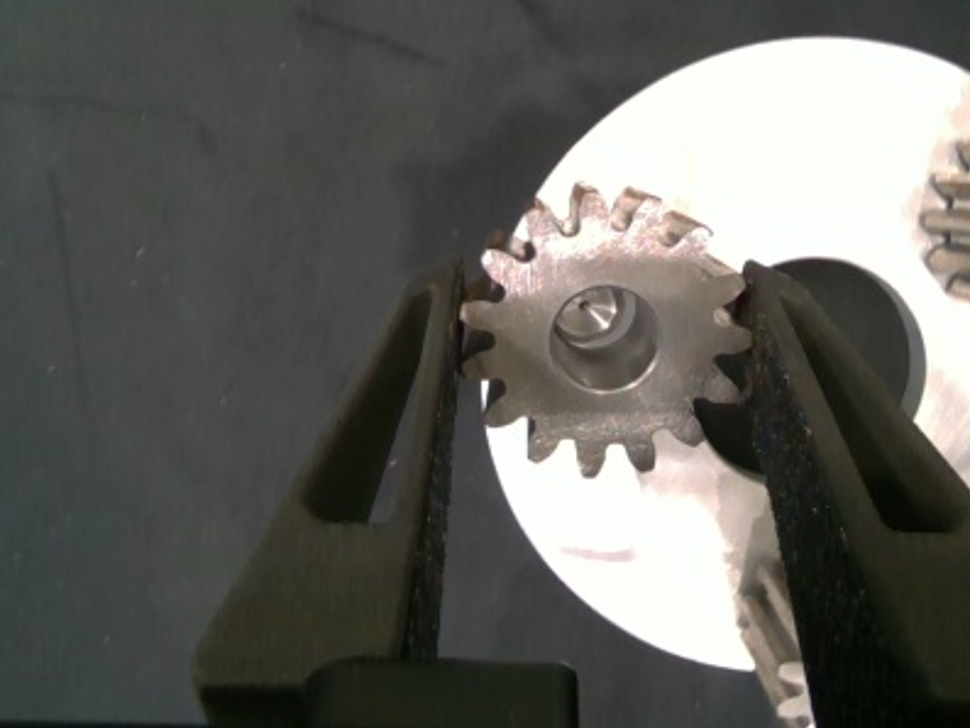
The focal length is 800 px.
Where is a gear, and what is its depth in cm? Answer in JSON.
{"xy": [612, 326], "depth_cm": 12.5}
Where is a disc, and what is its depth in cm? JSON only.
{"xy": [790, 138], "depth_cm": 16.0}
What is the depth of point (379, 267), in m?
0.167
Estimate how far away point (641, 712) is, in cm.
18.8
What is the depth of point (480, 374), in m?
0.117
